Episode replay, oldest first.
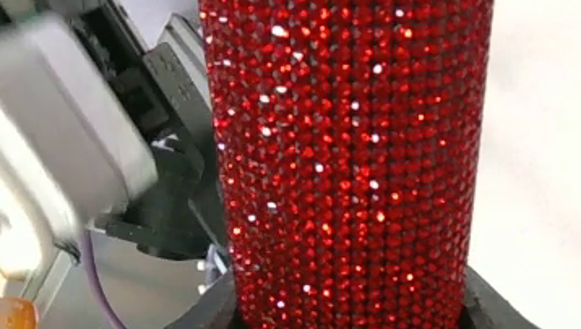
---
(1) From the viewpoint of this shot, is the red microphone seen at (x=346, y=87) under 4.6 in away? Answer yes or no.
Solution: Yes
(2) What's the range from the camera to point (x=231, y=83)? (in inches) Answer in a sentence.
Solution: Point (x=231, y=83) has a depth from the camera of 3.6 in.
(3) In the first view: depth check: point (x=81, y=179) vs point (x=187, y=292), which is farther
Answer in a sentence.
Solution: Comparing point (x=81, y=179) with point (x=187, y=292), the object at greater depth is point (x=187, y=292).
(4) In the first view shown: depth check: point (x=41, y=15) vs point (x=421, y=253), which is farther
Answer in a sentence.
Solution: Ranking point (x=41, y=15) and point (x=421, y=253) by depth, the farther comes out as point (x=41, y=15).
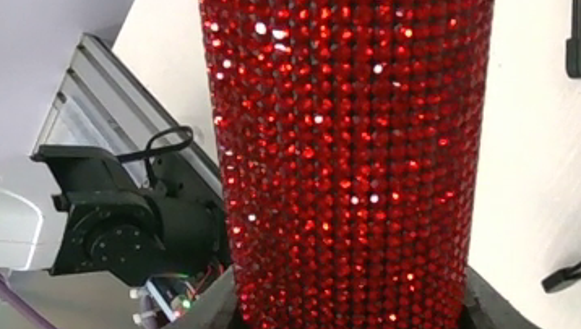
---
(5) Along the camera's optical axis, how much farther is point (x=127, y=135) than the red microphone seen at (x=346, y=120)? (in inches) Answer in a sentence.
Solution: The range offset of point (x=127, y=135) beyond the red microphone seen at (x=346, y=120) is 24.0 in.
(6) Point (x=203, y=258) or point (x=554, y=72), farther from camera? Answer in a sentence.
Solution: Between point (x=203, y=258) and point (x=554, y=72), the one lying at greater depth is point (x=203, y=258).
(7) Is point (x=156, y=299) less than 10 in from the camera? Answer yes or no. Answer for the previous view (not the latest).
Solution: No
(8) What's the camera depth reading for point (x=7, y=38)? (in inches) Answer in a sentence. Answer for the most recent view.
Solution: The depth of point (x=7, y=38) is 29.4 in.
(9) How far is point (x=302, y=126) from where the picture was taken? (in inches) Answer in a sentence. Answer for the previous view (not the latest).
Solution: The estimated depth of point (x=302, y=126) from the camera is 3.5 in.
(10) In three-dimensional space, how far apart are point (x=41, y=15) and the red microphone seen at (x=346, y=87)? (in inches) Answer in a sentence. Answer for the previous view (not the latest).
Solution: The Euclidean distance from point (x=41, y=15) to the red microphone seen at (x=346, y=87) measures 5.4 in.
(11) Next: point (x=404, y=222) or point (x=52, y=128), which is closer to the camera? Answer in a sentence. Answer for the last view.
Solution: In the comparison between point (x=404, y=222) and point (x=52, y=128), the closer to the camera is point (x=404, y=222).
